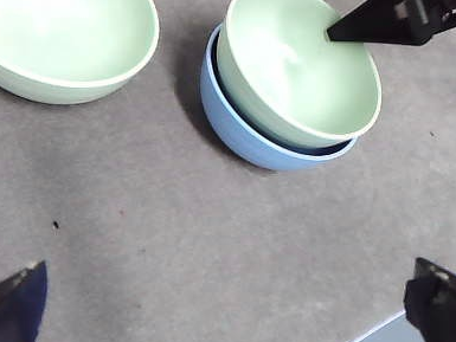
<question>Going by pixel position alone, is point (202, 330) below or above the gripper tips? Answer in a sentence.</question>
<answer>In the image, point (202, 330) is below the gripper tips.</answer>
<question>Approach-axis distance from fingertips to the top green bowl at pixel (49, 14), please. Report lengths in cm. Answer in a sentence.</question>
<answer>The remaining forward travel before the fingers are even with the top green bowl at pixel (49, 14) is 30.0 cm.</answer>
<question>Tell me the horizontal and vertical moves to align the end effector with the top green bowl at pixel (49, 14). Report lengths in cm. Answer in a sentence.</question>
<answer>To aim the arm at the top green bowl at pixel (49, 14), jog it 13.4 cm to the left and 4.0 cm up.</answer>
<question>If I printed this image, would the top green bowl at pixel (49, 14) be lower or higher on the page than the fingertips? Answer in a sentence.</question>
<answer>In the image, the top green bowl at pixel (49, 14) appears higher than the fingertips.</answer>
